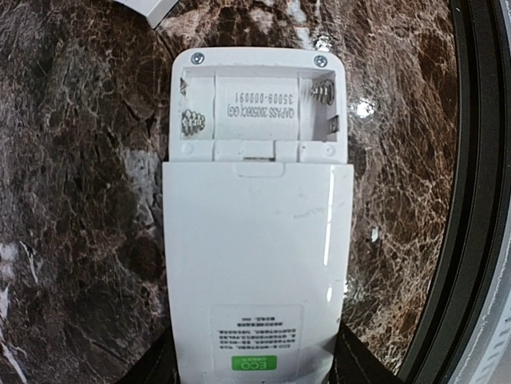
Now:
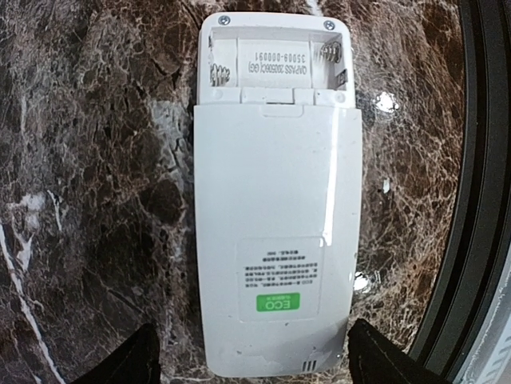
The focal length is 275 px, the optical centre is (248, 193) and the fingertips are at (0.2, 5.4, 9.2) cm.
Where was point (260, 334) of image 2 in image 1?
out of view
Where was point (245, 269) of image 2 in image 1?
[219, 332]
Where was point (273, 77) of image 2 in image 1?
[255, 122]
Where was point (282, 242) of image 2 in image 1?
[257, 309]
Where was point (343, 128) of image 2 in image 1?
[330, 189]
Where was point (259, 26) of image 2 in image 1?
[238, 65]
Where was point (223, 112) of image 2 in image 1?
[192, 171]
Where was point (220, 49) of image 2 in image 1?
[196, 89]
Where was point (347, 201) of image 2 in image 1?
[332, 268]
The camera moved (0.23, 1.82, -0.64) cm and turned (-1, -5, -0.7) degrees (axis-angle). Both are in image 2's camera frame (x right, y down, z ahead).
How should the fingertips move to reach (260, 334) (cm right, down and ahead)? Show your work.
Match in image 1: out of view, so can't triangulate
Estimated depth ≈ 8.9 cm
Right of the camera ≈ 0.4 cm
Down from the camera ≈ 5.0 cm
Offset = (right, down, depth) − fingertips = (0.4, 5.0, 8.9) − (0.2, 5.4, 9.2) = (0.2, -0.4, -0.3) cm
Would closing now pinch that exact spot? yes
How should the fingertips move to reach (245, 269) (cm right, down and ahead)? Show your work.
Match in image 1: (219, 332)
Lens distortion: too large to triangulate
Estimated depth ≈ 8.6 cm
Right of the camera = (x − centre x) × depth / focal length = (245 − 248) × 8.6 / 275 = -0.1 cm
Down from the camera = (y − centre y) × depth / focal length = (269 − 193) × 8.6 / 275 = 2.4 cm
Offset = (right, down, depth) − fingertips = (-0.1, 2.4, 8.6) − (0.2, 5.4, 9.2) = (-0.3, -3.0, -0.6) cm
Would closing now pinch that exact spot? no
